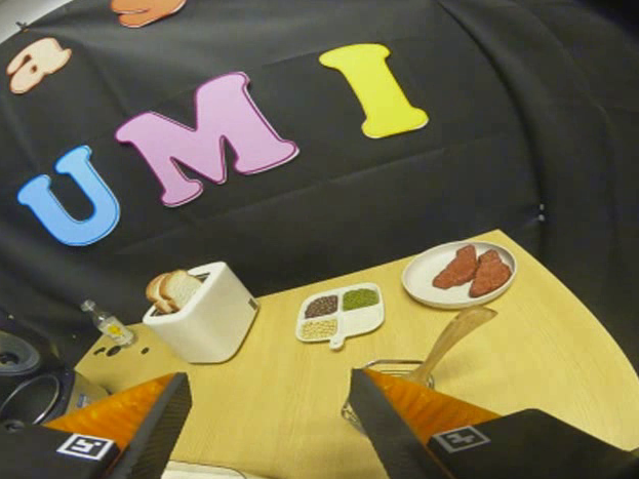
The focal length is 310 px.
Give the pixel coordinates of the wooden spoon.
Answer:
[454,335]

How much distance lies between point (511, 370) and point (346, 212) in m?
0.526

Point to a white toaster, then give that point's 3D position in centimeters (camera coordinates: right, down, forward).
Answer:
[205,313], at (-19.5, 14.4, 50.1)

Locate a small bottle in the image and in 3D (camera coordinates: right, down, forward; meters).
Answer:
(108, 323), at (-0.545, 0.242, 0.644)

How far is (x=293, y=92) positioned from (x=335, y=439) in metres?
0.682

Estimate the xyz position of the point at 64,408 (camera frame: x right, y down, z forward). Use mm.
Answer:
(-380, 290, 274)

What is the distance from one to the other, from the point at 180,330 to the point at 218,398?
0.487 ft

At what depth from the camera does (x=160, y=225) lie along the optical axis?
70.2 cm

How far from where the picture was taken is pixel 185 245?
735mm

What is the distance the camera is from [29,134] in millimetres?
507

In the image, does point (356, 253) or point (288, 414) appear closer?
point (288, 414)

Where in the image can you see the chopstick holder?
[387,371]

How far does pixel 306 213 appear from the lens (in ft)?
2.345

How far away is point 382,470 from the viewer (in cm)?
23.2

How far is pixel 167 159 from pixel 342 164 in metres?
0.389

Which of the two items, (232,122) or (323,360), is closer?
(323,360)

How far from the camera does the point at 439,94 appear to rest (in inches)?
23.04

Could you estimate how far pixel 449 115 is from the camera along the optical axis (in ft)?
2.003

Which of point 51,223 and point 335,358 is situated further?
point 51,223

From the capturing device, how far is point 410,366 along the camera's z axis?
0.371m

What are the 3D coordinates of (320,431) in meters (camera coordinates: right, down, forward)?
(0.014, 0.267, 0.317)
